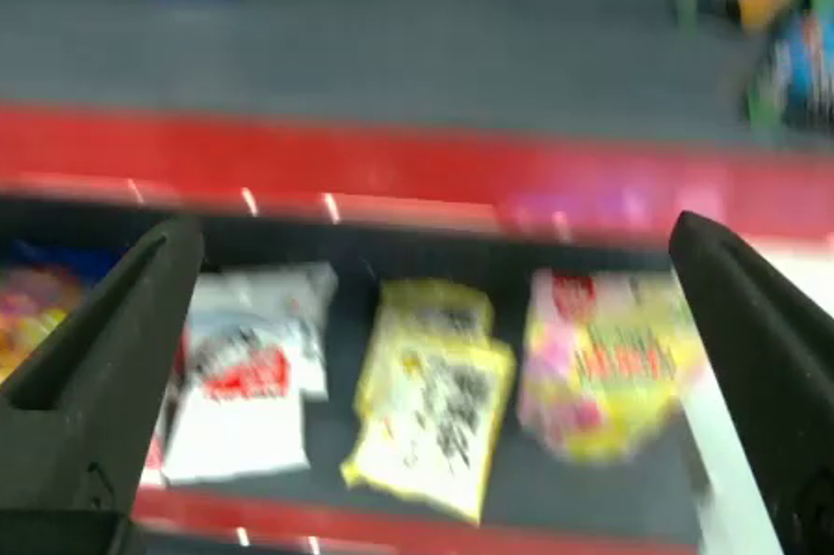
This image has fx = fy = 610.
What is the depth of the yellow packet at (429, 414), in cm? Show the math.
Real size ≈ 12.4 cm
Opposite edges: (376, 399), (497, 435)
Apparent size = √((497 − 376)² + (435 − 399)²) = 126 px
Depth = focal length × real size ÷ apparent size = 610 × 12.4 ÷ 126 = 60.0 cm
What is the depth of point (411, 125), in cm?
27.6
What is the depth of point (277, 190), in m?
0.287
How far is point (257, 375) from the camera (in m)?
0.626
